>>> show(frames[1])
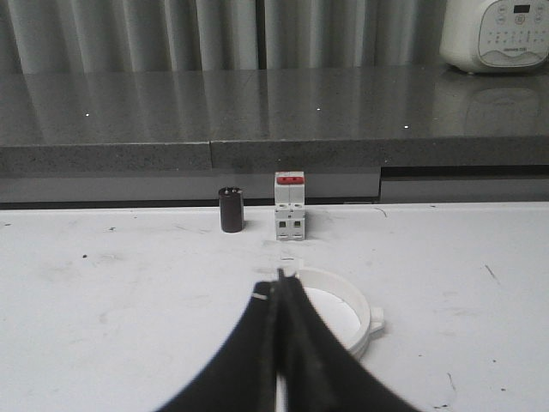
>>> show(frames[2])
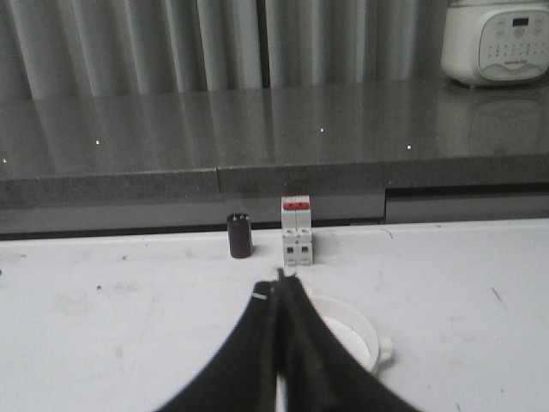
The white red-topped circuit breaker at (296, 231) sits 50.5 centimeters from the camera.
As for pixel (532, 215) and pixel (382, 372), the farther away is pixel (532, 215).
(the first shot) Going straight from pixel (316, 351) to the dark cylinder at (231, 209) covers 44.2 centimeters.
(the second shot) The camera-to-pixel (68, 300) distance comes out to 48.1 centimeters.
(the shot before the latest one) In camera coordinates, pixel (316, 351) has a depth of 7.8 centimeters.
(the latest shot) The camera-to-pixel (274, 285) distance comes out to 11.2 centimeters.
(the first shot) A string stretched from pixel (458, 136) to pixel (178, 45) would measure 73.8 centimeters.
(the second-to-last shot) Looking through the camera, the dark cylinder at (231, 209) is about 51.5 centimeters away.
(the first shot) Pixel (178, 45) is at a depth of 103.6 centimeters.
